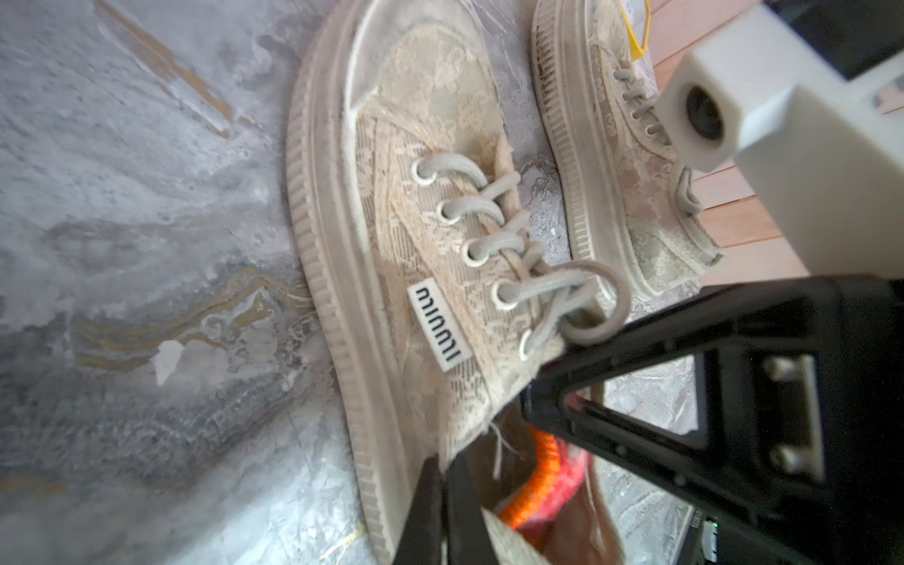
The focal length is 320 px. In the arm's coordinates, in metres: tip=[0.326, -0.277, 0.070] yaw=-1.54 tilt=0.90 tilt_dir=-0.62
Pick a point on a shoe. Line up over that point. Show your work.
Shoe: at (430, 147)
Spot straight below the gripper: (407, 452)
Gap right in the image ~ 0.003 m
Gap up in the image ~ 0.109 m
Image right, in the arm's axes = (cos(yaw), sin(yaw)) = (cos(-1.54), sin(-1.54)) = (0.031, -1.000)
Image up, in the arm's axes = (-sin(yaw), cos(yaw)) = (1.000, 0.031)
Move = gap right * image right + gap up * image up = 0.003 * (0.031, -1.000) + 0.109 * (1.000, 0.031) = (0.109, 0.000) m
Target = tip + move = (0.326, -0.277) + (0.109, 0.000) = (0.435, -0.277) m
Length of the move = sqrt(0.109**2 + 0.000**2) = 0.109 m
Lined up before moving (within 0.02 m)? 0.109 >= 0.02, so no
